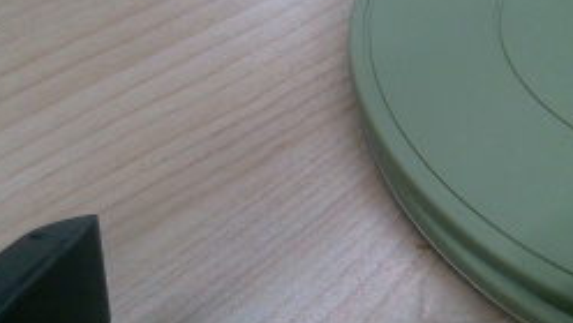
Q: distance between point (192, 1) and point (250, 132) (mm)? Answer in JSON.
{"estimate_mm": 61}
Q: distance between point (301, 158) and point (257, 14) (mm)? Answer in JSON.
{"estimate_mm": 60}
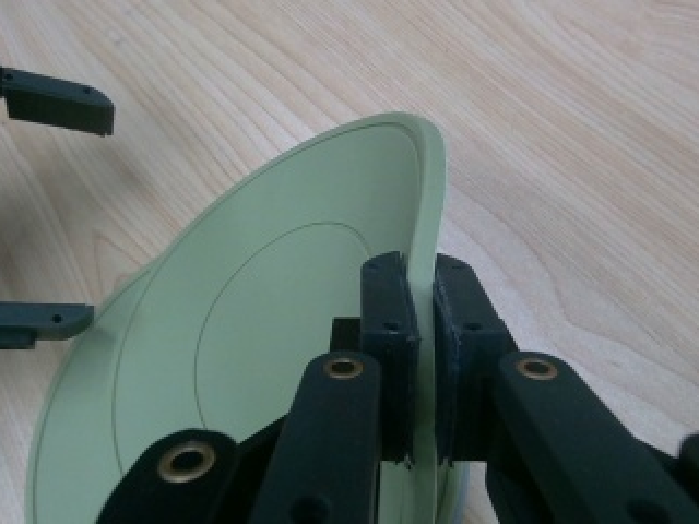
Q: distance between point (433, 479) and point (555, 84) (mm)? Answer in JSON.
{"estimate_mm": 189}
Q: distance between point (614, 400) and point (403, 374) (mm)? Answer in JSON.
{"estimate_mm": 112}
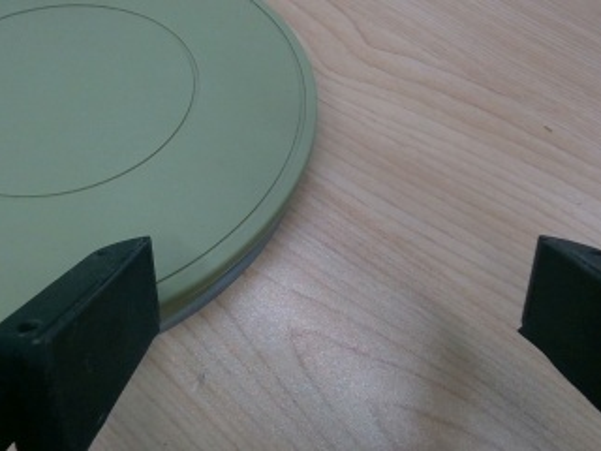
Q: distance between point (511, 295) and point (598, 425) (mm)? Answer in JSON.
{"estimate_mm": 39}
Q: distance between point (318, 282) and point (556, 89) (mm)? Answer in JSON.
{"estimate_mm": 137}
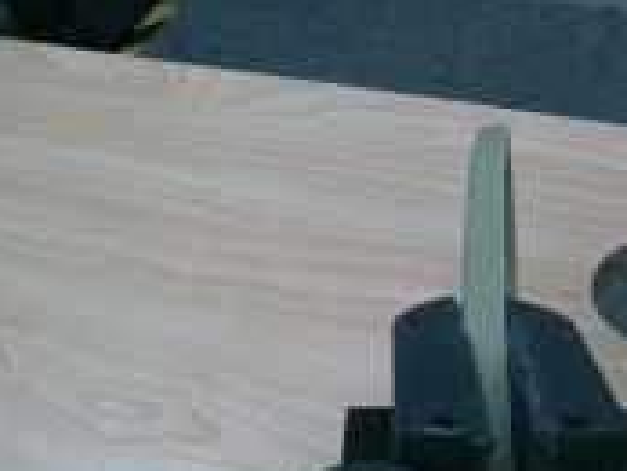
Q: distance between point (599, 81) and point (186, 353) (mm)? Answer in JSON.
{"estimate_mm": 1127}
Q: distance between point (255, 12) and point (132, 114) (mm)? Answer in JSON.
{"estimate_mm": 1252}
